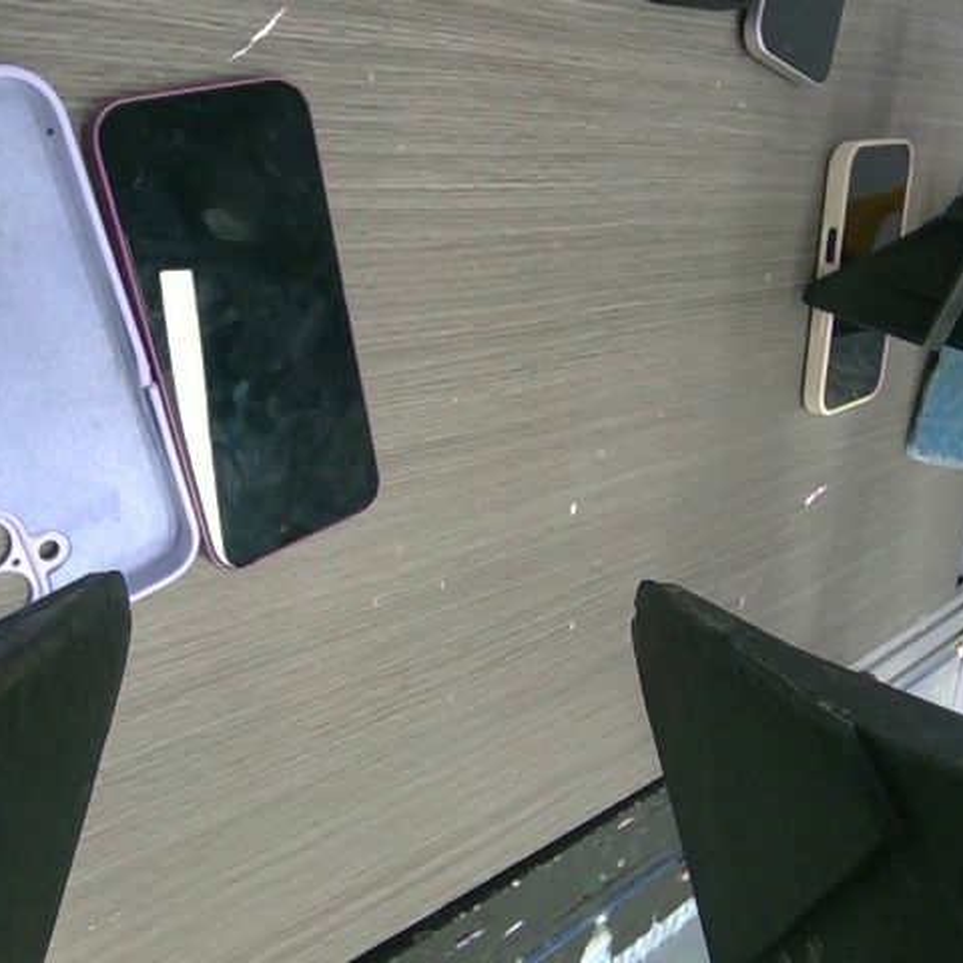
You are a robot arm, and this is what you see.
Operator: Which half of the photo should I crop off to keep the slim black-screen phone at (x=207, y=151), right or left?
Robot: Right
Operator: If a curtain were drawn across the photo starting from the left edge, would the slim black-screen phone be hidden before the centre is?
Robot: Yes
